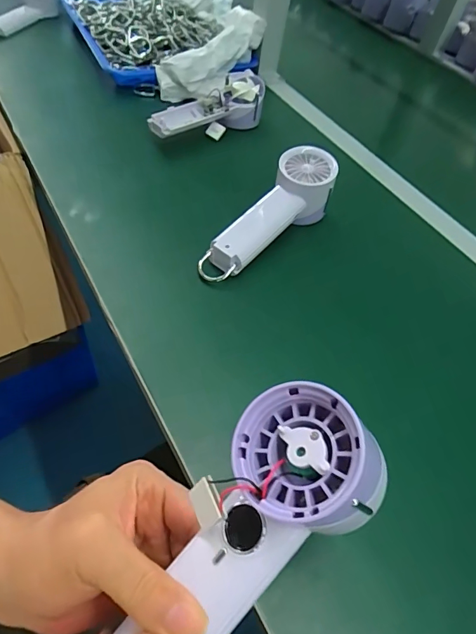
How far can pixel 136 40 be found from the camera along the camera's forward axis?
0.669 m

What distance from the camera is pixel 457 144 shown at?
0.958 meters

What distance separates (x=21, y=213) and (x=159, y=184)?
6.71 inches

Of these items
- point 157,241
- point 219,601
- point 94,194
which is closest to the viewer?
point 219,601

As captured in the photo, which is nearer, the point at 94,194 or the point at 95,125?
the point at 94,194

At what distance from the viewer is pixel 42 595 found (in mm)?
202

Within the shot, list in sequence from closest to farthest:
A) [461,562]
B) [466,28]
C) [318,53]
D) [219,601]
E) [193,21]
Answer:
[219,601], [461,562], [193,21], [466,28], [318,53]

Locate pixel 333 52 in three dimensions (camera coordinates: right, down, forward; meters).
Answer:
(0.255, -0.706, 1.135)

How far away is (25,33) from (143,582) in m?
0.877

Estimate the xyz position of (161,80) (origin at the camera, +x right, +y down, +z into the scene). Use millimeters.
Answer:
(-111, -343, 615)

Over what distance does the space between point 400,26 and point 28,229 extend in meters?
0.917

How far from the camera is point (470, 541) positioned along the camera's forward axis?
12.87 inches

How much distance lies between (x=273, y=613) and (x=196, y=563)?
0.092 m

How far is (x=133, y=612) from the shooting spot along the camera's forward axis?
0.189 m

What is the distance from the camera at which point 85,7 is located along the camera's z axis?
0.741 m

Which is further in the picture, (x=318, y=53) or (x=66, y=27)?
(x=318, y=53)

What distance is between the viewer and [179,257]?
43.5 centimetres

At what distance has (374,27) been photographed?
0.976 meters

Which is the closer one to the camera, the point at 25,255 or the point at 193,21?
the point at 25,255

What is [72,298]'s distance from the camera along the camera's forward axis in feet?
1.697

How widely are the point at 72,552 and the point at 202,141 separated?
0.509 meters

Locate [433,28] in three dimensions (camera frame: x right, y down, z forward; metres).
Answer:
(0.399, -0.591, 0.869)

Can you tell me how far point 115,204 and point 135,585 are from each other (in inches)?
15.73
